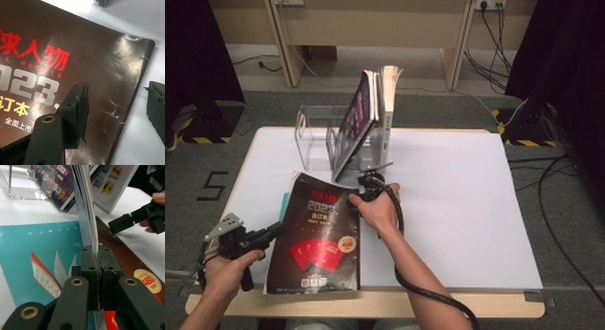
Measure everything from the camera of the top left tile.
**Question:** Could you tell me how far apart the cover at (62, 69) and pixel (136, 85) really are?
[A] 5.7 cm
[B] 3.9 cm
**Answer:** A

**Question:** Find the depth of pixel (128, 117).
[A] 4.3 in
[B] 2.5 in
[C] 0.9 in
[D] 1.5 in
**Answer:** A

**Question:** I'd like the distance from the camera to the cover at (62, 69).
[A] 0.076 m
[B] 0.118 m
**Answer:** B

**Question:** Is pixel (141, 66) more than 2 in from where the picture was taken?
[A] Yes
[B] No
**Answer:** A

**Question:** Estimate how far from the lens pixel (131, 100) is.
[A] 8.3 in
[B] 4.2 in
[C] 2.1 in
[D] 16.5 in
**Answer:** B

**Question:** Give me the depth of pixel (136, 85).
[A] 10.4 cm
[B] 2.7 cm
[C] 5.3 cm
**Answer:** A

